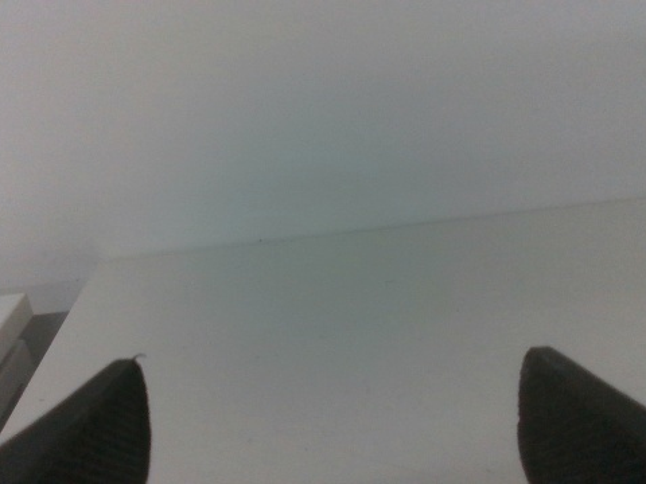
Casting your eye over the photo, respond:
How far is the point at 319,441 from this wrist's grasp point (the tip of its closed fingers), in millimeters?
267

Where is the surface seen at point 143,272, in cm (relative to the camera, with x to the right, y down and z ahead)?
(-17.8, 3.0, 60.3)

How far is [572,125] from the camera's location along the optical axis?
609mm

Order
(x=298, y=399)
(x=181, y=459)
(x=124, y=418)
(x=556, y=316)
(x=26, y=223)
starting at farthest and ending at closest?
(x=26, y=223)
(x=556, y=316)
(x=298, y=399)
(x=181, y=459)
(x=124, y=418)

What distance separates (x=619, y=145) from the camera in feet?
2.037

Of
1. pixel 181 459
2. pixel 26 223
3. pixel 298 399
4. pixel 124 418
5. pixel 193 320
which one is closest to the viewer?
pixel 124 418

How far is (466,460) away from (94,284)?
0.396 meters

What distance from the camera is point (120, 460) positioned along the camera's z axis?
0.103m

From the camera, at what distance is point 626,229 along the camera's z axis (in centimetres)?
58.7

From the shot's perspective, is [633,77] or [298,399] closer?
[298,399]

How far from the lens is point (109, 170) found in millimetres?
600

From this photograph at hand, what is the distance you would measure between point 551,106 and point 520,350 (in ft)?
0.921

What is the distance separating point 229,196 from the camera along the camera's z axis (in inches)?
24.32

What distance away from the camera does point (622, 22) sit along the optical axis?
0.568 m

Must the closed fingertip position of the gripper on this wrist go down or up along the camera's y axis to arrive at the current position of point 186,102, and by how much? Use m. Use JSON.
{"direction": "up", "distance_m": 0.161}

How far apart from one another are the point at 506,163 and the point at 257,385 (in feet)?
1.162

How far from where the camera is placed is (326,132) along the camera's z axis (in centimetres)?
59.5

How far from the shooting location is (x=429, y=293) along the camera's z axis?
1.677 ft

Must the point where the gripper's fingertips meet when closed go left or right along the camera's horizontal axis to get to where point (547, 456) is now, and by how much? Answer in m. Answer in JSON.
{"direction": "right", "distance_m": 0.036}

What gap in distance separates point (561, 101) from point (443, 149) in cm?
12.1

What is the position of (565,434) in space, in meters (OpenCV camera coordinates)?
(0.039, 0.031, 0.100)

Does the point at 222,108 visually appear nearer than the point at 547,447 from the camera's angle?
No

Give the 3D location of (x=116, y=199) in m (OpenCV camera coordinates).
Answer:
(-0.208, -0.043, 0.614)

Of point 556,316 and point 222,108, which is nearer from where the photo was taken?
point 556,316

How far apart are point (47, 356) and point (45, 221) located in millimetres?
190

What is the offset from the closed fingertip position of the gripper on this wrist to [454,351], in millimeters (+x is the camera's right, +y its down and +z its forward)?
(91, 49, 318)
